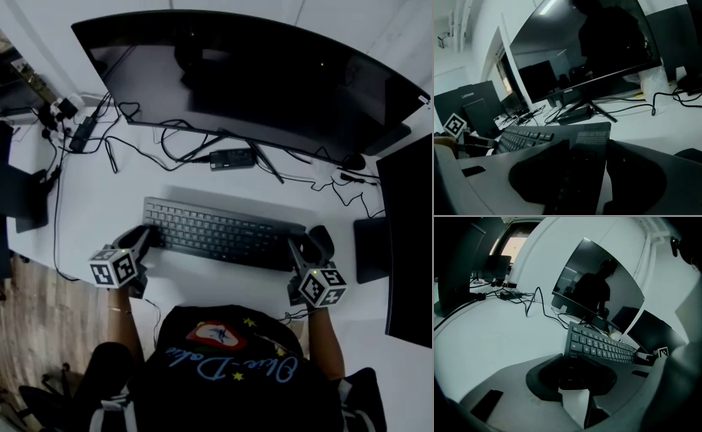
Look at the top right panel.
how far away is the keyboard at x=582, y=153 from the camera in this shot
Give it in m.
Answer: That's 0.105m.
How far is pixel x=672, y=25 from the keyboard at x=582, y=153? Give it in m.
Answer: Somewhere around 0.414m.
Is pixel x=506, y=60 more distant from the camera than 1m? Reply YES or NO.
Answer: YES
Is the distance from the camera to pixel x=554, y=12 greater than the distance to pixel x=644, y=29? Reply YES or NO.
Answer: YES
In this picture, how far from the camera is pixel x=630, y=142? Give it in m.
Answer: Somewhere near 0.174m.
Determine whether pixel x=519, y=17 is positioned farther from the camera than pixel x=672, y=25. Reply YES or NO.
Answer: YES
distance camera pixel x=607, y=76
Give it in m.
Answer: Looks like 0.264m.
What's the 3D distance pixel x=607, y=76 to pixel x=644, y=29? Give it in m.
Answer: 0.155m or so.
